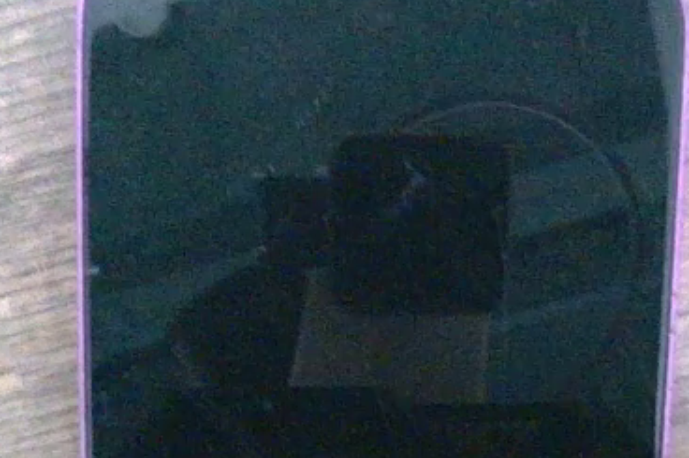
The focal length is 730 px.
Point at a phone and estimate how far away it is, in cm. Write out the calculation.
Pixel: (381, 144)
Edges: (83, 328), (669, 328)
Size in the image = 669 - 83 = 586 px
Physical size ~ 7.3 cm
Distance = focal length * physical size / size in the image = 730 * 7.3 / 586 = 9.1 cm
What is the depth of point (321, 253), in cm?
8.9
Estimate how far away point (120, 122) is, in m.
0.088
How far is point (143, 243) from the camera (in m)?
0.088
